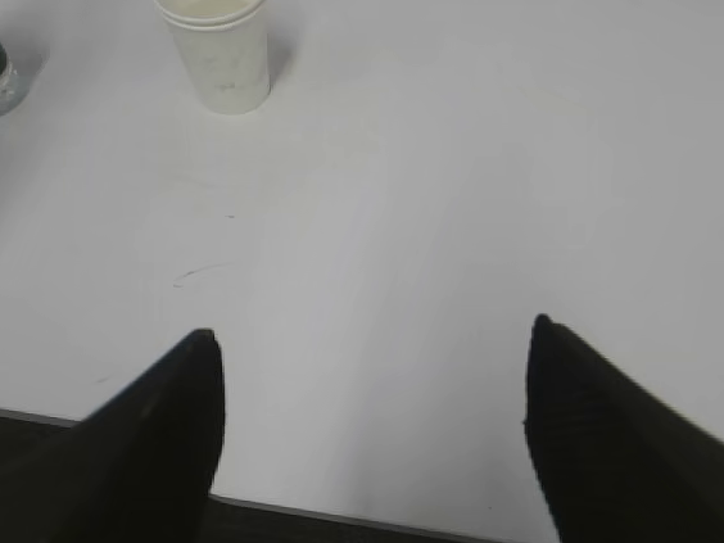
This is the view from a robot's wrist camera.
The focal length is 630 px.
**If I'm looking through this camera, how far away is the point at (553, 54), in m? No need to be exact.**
I'd estimate 0.49 meters.

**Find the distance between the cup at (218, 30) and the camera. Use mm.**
About 384 millimeters.

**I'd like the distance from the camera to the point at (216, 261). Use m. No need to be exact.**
Approximately 0.39 meters.

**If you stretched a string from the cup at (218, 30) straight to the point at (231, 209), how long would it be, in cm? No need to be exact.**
roughly 11 centimeters

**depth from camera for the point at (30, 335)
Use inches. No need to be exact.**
It's about 14 inches away.

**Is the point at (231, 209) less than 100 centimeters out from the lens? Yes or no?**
yes

